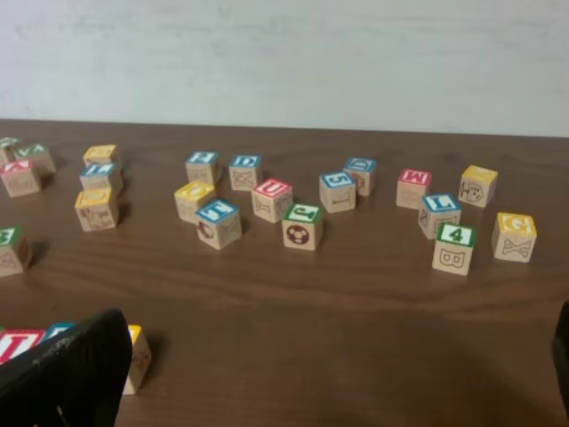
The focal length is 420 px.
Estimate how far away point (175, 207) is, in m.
0.447
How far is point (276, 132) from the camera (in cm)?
61.8
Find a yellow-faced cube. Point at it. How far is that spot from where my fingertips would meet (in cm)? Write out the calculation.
Where the fingertips would meet: pixel (333, 346), depth: about 9.5 cm
Yellow-faced cube: pixel (477, 183), depth: about 43.9 cm
Forward = object depth - fingertip depth = 43.9 - 9.5 = 34.4 cm
Right of the fingertips: about 15.0 cm
Down from the fingertips: about -4.4 cm
Total distance = sqrt(forward^2 + right^2 + down^2) = sqrt(34.4^2 + 15.0^2 + (-4.4)^2) = 37.8 cm
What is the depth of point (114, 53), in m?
0.602
